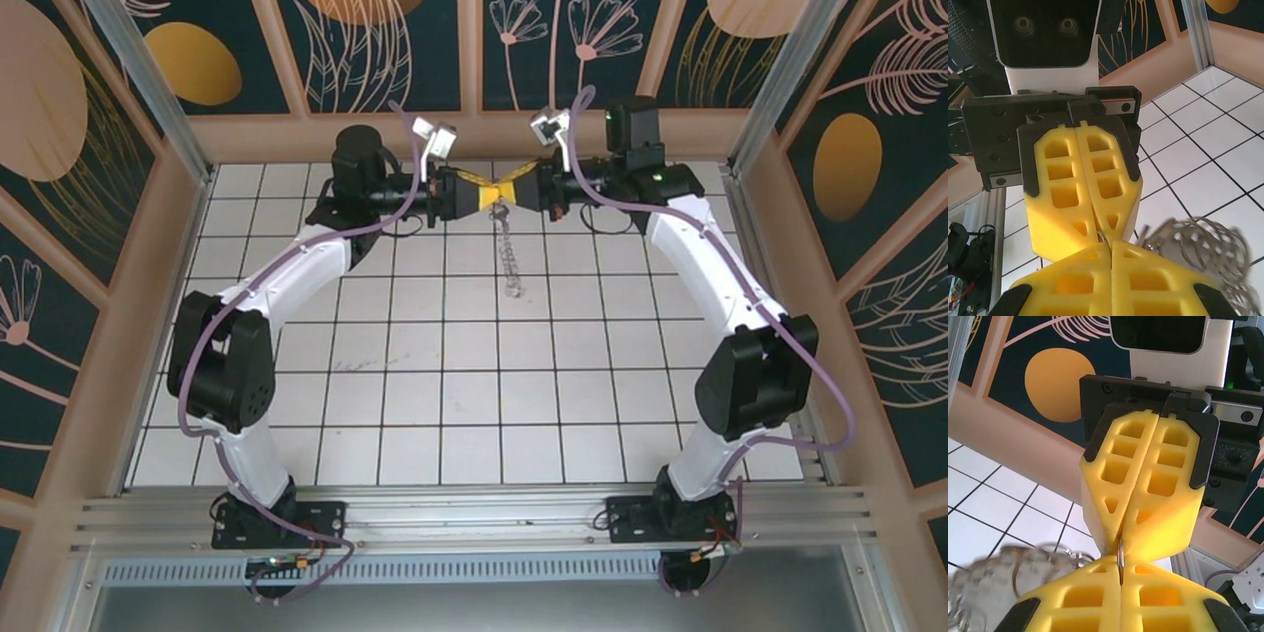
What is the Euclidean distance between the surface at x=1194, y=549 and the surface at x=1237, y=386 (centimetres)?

About 67.9 centimetres

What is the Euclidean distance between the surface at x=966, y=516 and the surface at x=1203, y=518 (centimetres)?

About 62.1 centimetres

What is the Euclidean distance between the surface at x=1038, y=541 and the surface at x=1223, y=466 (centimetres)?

About 44.3 centimetres

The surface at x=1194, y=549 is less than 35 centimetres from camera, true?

No

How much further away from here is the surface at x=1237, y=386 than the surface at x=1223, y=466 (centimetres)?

About 5.7 centimetres

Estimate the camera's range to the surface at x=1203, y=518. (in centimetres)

About 76.8 centimetres

